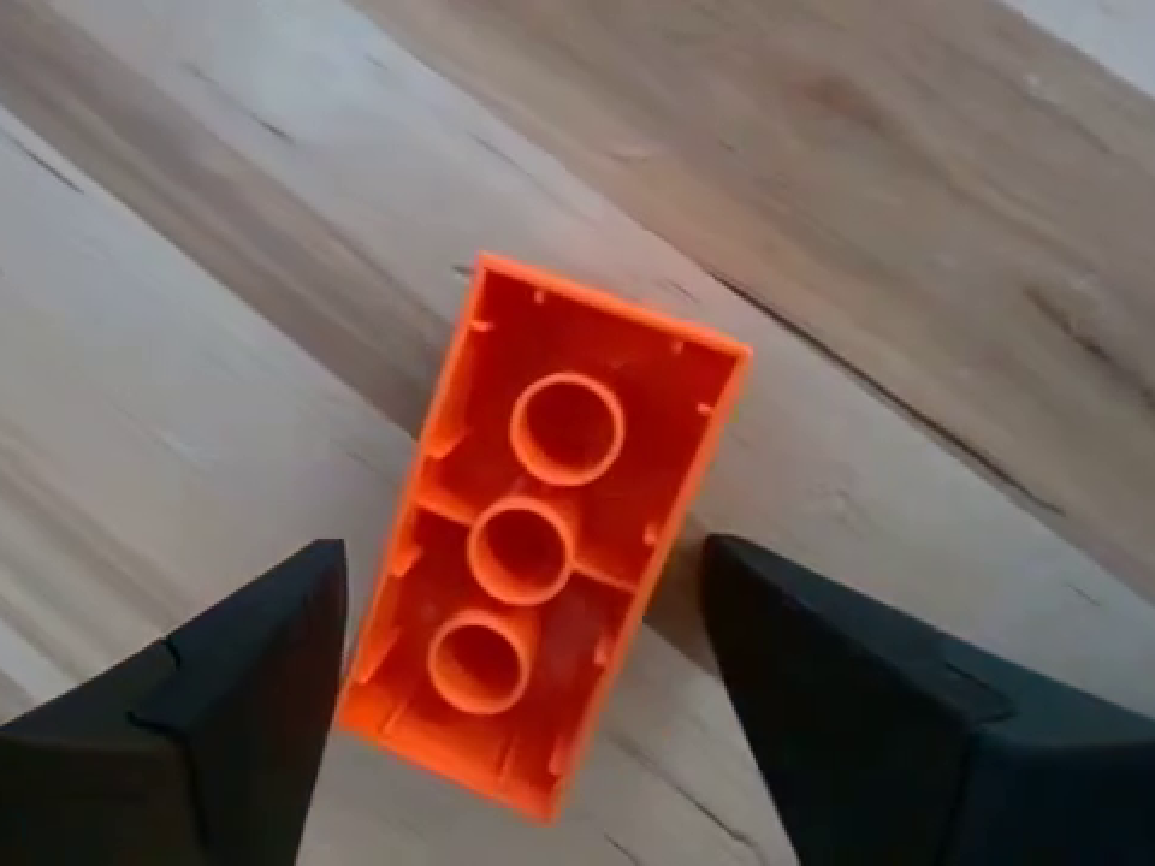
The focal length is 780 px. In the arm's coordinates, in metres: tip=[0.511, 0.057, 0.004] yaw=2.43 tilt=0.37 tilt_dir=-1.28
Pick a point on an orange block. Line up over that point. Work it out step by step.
Orange block: at (585, 395)
Spot straight below the gripper: (540, 567)
Error right in the picture ≈ 0.008 m
Error up in the picture ≈ 0.026 m
Picture right, in the arm's axes = (cos(yaw), sin(yaw)) = (cos(2.43), sin(2.43)) = (-0.757, 0.653)
Picture up, in the arm's axes = (-sin(yaw), cos(yaw)) = (-0.653, -0.757)
Move = error right · picture right + error up · picture up = 0.008 · (-0.757, 0.653) + 0.026 · (-0.653, -0.757) = (-0.023, -0.014) m
Target = tip + move = (0.511, 0.057) + (-0.023, -0.014) = (0.488, 0.043) m
Distance to move = √((-0.023)² + (-0.014)²) = 0.027 m
Lined up to begin with (within 0.02 m)? 0.027 ≥ 0.02, so no
